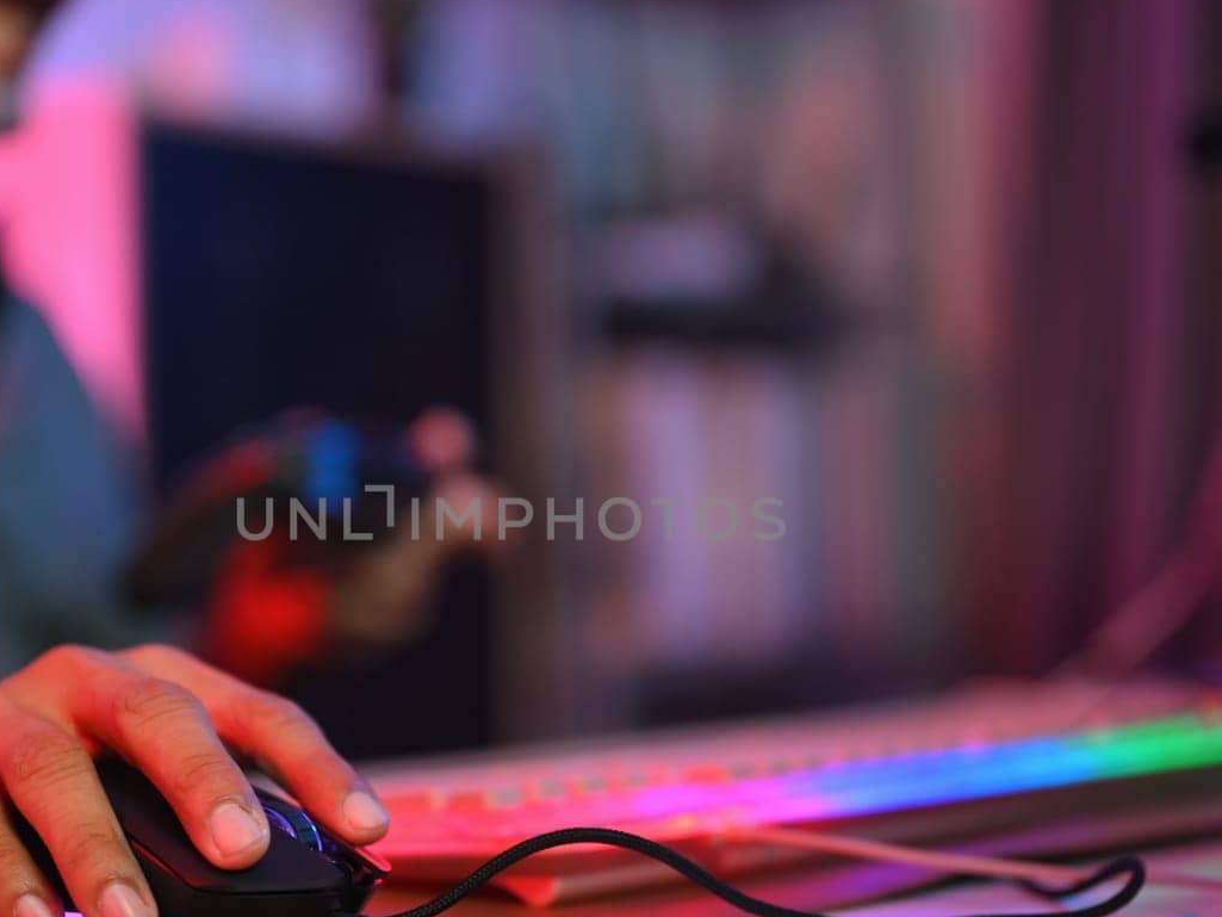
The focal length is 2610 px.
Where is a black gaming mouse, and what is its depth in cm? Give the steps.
Pixel: (230, 894)
Endpoints: (17, 822), (364, 898)
Size in pixels = √((364 - 17)² + (898 - 822)²) = 355 px
True size ≈ 11.0 cm
Distance from the camera = focal length · true size / size in pixels = 2610 · 11.0 / 355 = 80.9 cm
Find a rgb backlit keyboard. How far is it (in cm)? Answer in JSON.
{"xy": [805, 774], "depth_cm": 99.6}
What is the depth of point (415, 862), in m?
0.883
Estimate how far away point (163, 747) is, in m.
0.822
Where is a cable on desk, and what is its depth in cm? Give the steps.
Pixel: (767, 908)
Endpoints: (337, 914), (1127, 902)
Size in pixels = √((1127 - 337)² + (914 - 902)²) = 790 px
True size ≈ 24.9 cm
Distance from the camera = focal length · true size / size in pixels = 2610 · 24.9 / 790 = 82.3 cm
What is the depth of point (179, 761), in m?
0.816
